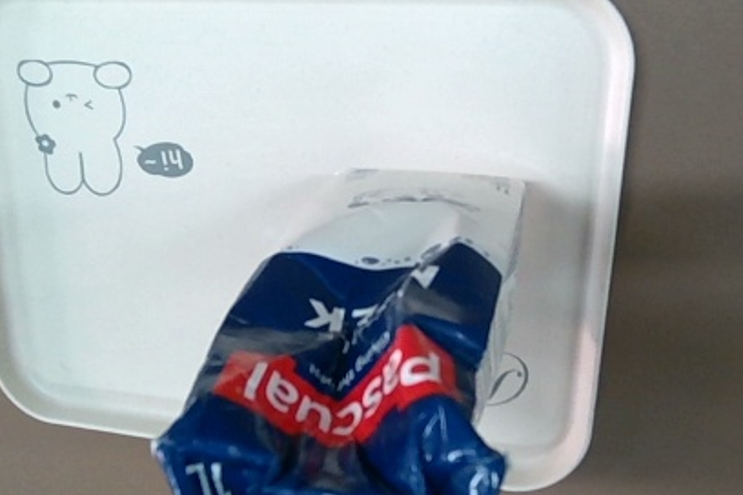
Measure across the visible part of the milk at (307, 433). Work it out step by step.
Actual size ≈ 5.4 cm
Edge pixels: (171, 424), (491, 447)
Size in the image = √((491 − 171)² + (447 − 424)²) = 321 px
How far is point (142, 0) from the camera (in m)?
0.311
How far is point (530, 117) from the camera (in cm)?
28.8
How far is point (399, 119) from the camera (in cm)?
30.0
